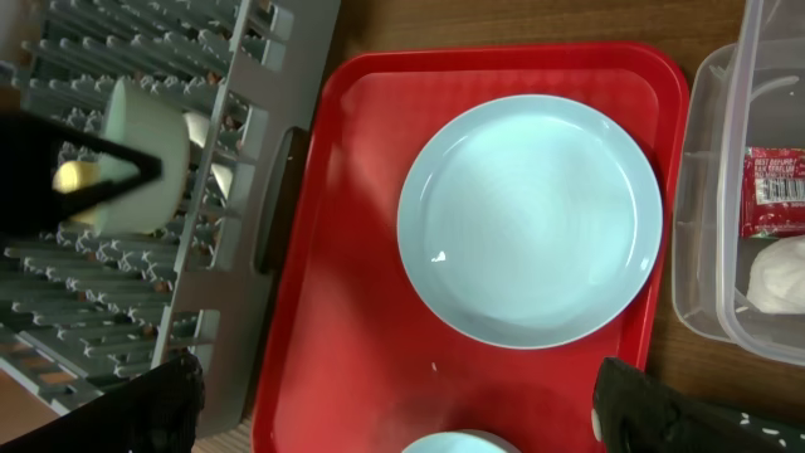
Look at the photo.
Would the light-blue plate at (530, 214) be left of centre in a horizontally flipped copy of this image?
Yes
Which half of the photo could be discarded by mistake without losing the white tissue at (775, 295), left or right?
Left
